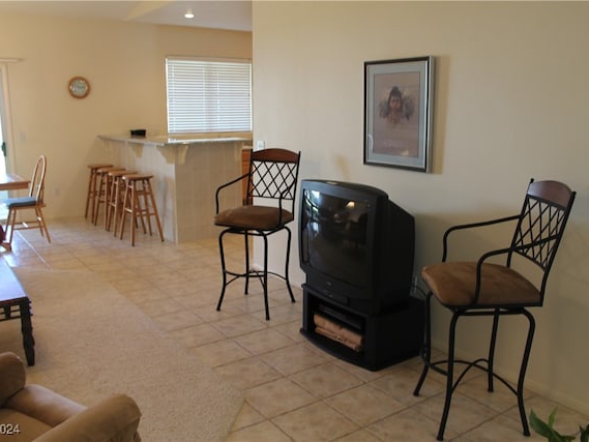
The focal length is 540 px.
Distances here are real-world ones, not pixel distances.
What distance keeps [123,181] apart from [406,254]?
3.96m

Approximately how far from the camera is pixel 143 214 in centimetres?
596

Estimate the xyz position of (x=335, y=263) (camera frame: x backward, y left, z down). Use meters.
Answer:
(-3.07, -0.23, 0.24)

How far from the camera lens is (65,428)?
1455mm

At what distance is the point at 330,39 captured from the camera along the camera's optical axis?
12.2 feet

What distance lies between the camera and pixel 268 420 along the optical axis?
2.52 m

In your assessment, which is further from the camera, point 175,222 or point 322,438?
point 175,222

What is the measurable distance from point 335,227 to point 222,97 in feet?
19.1

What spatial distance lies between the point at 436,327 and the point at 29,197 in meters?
4.96

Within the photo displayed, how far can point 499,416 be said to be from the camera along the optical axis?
255cm

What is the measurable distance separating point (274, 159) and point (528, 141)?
188 cm

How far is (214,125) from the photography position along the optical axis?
27.5ft

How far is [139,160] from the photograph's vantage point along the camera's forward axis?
21.1 feet

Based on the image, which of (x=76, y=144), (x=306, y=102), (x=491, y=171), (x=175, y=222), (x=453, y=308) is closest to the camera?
(x=453, y=308)

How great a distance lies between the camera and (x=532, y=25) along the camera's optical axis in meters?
2.54

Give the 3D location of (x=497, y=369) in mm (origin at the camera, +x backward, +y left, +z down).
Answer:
(-2929, -1089, 795)

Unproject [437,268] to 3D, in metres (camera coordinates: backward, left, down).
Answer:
(-2.51, -0.66, 0.22)

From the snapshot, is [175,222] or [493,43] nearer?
[493,43]

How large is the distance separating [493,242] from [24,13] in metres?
6.26

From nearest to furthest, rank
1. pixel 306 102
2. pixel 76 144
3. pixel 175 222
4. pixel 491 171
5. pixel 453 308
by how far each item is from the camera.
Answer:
pixel 453 308 < pixel 491 171 < pixel 306 102 < pixel 175 222 < pixel 76 144

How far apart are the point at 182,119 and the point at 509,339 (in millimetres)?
6191

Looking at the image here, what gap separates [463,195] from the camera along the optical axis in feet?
9.72

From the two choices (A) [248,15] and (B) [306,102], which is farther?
(A) [248,15]
